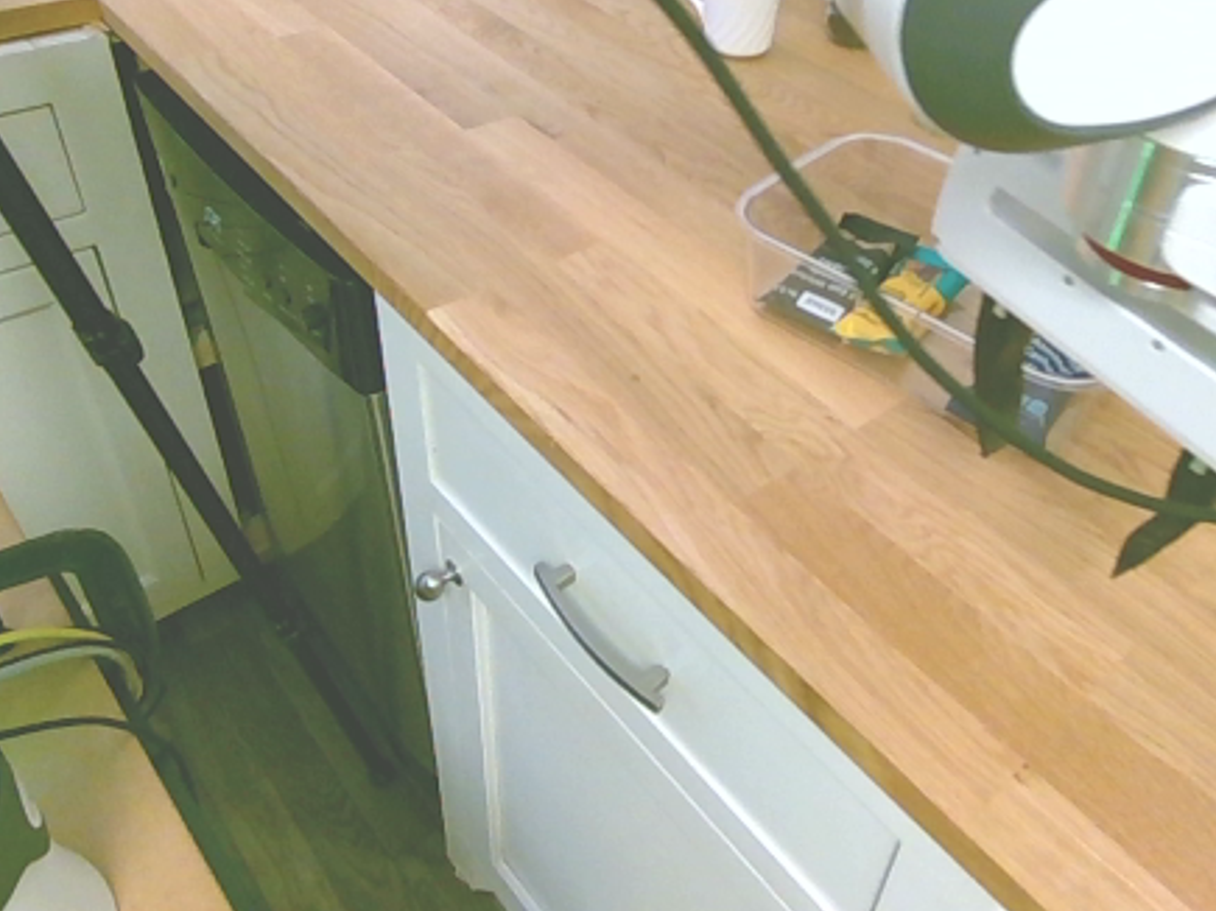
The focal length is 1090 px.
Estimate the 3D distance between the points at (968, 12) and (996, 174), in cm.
18.3
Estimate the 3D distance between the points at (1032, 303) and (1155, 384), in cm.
6.3
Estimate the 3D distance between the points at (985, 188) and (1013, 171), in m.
0.019
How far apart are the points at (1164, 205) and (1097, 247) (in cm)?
4.7
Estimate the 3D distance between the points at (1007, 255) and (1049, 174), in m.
0.047
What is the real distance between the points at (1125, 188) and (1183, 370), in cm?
8.3
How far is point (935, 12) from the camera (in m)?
0.282
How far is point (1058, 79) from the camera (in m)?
0.285
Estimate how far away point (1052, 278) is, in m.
0.447
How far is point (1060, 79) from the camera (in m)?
0.285
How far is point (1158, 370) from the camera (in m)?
0.417
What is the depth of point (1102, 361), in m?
0.440
